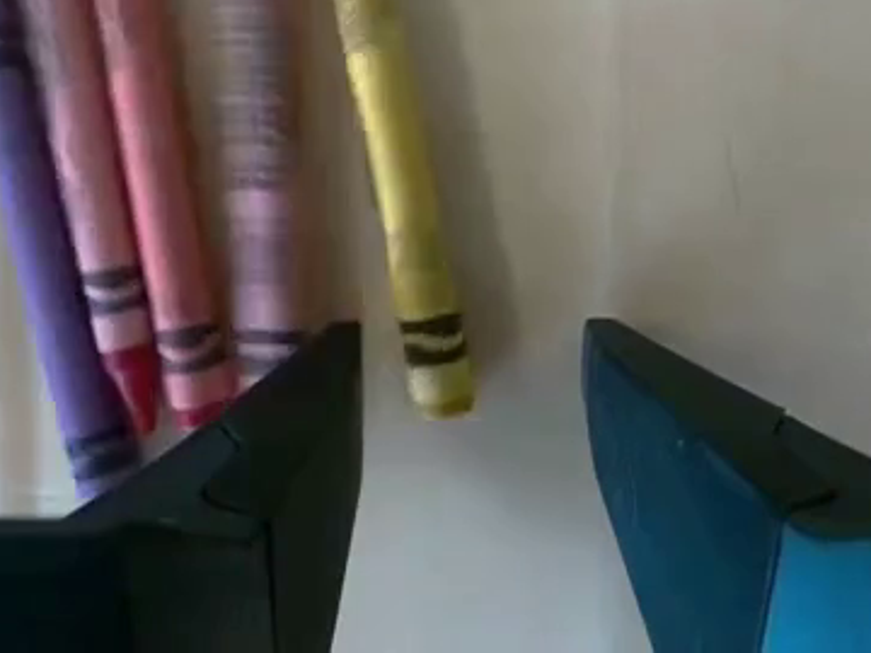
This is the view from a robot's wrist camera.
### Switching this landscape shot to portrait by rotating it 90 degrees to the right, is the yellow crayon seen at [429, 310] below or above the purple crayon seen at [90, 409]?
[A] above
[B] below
[B] below

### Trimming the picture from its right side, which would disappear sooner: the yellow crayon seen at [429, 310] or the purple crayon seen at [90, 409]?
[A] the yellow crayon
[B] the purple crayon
[A] the yellow crayon

